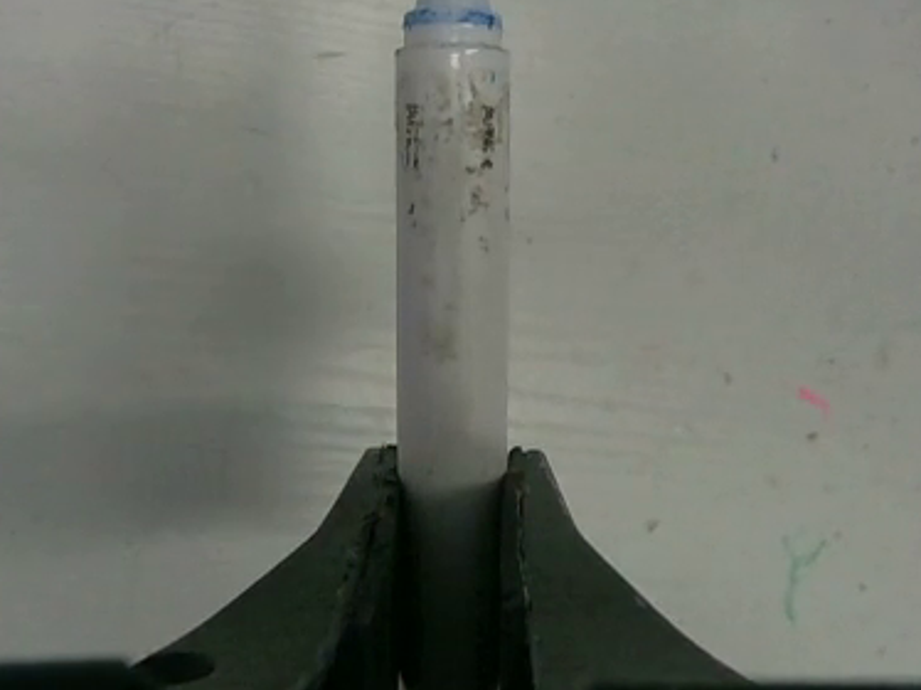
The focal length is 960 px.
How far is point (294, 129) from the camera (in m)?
0.182
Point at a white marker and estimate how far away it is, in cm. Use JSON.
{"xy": [451, 65], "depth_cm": 11.2}
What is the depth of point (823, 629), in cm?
26.4
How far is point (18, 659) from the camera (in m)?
0.178
